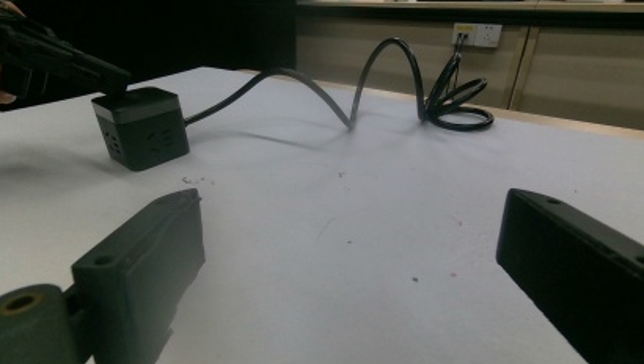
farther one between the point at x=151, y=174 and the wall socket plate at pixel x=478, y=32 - the wall socket plate at pixel x=478, y=32
